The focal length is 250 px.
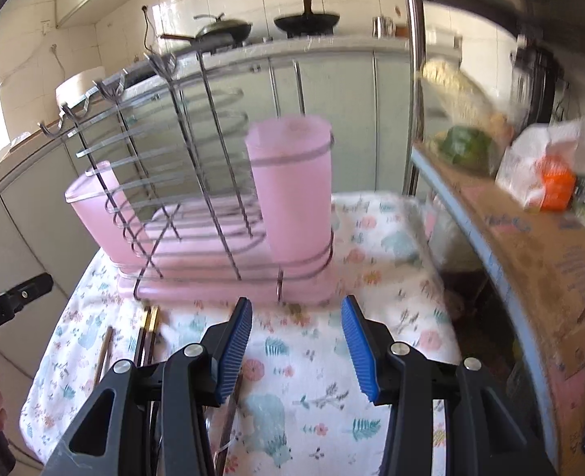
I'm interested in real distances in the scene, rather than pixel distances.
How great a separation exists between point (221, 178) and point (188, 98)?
0.421 meters

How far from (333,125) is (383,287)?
87.3 centimetres

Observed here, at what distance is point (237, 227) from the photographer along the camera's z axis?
0.974 feet

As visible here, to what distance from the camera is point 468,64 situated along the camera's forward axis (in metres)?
0.615

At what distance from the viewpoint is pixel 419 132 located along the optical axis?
1.586ft

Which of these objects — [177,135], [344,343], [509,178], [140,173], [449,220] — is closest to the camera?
[344,343]

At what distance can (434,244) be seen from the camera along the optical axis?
1.816 feet

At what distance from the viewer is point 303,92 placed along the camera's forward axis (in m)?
0.858

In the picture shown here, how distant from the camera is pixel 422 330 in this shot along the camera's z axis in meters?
0.205

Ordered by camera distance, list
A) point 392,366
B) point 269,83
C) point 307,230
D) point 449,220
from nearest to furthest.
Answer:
point 392,366, point 307,230, point 449,220, point 269,83

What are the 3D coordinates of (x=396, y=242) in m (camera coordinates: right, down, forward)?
(0.126, 0.005, 0.285)

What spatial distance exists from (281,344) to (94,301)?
28.6cm

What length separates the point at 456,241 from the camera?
19.39 inches

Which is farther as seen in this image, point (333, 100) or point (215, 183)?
point (215, 183)

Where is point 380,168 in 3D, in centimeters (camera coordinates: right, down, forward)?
(40.3, -31.9, 106.9)

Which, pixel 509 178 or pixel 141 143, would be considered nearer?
pixel 509 178

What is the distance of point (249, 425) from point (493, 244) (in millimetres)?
337

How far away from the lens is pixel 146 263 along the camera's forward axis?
0.846 feet

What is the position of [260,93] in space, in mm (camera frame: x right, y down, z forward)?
(-130, -569, 868)

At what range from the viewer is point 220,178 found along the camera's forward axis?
1.148 m

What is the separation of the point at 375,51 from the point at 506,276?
0.901 metres

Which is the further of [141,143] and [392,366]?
[141,143]

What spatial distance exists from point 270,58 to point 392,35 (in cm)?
48.4
